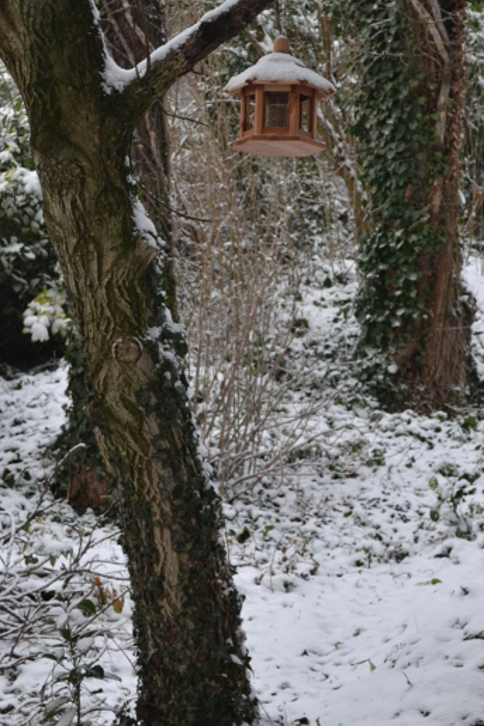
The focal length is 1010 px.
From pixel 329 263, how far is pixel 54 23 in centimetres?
737

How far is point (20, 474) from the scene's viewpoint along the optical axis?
6.39 meters

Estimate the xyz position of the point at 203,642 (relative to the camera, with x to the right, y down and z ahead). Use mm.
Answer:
(-126, 890, 3292)

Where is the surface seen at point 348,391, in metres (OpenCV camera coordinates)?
(0.83, 0.22, 8.09)

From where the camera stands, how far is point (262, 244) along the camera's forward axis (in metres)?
6.38

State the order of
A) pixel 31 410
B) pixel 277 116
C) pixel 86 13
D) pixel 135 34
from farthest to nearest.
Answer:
pixel 31 410 > pixel 135 34 > pixel 277 116 > pixel 86 13

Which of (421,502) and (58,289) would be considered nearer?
(421,502)

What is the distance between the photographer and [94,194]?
3043mm

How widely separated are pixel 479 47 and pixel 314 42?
2.01m

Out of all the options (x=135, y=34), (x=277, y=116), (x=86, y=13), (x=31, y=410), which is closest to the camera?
(x=86, y=13)

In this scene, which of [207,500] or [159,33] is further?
[159,33]

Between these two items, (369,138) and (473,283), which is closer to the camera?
(369,138)

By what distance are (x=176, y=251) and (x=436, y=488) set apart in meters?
2.18

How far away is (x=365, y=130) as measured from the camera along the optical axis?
8.17 metres

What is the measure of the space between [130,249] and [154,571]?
102 cm

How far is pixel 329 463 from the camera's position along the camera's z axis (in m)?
6.95

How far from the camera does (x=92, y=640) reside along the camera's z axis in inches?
146

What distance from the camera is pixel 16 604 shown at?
14.4ft

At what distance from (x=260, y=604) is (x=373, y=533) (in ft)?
3.63

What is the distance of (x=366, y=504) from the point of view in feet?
20.9

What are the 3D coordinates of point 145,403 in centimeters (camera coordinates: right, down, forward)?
(-30, 12, 313)

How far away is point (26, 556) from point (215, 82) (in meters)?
3.72

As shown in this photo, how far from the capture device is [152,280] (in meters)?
3.21
